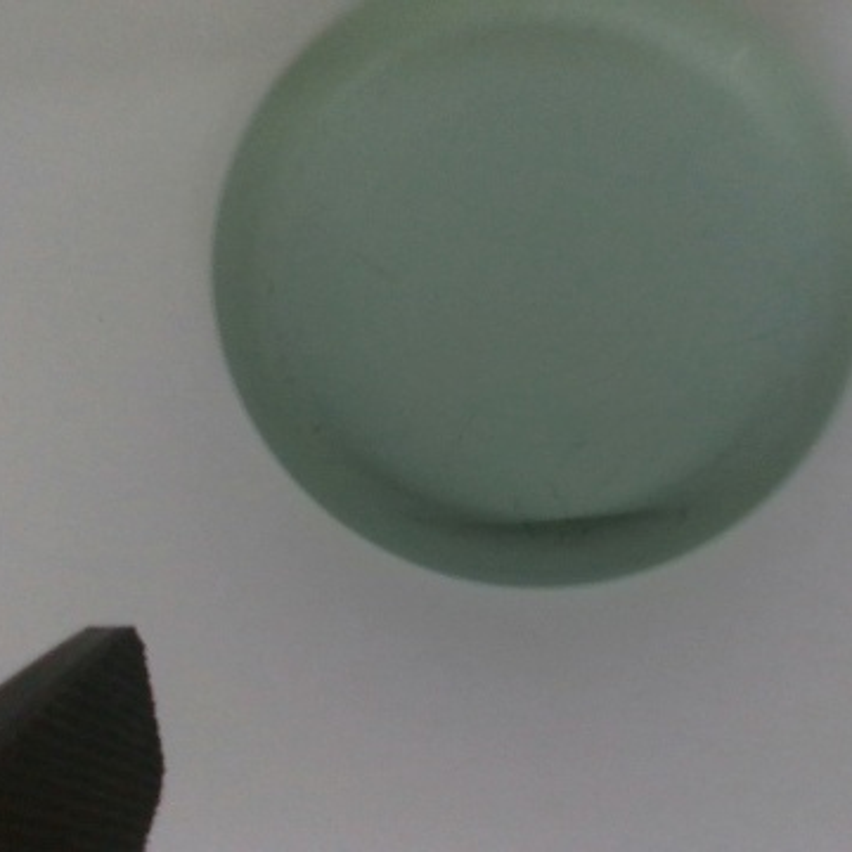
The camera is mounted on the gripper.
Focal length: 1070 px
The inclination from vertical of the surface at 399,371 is 87°.
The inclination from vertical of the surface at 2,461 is 90°.
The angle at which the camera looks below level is 81°.
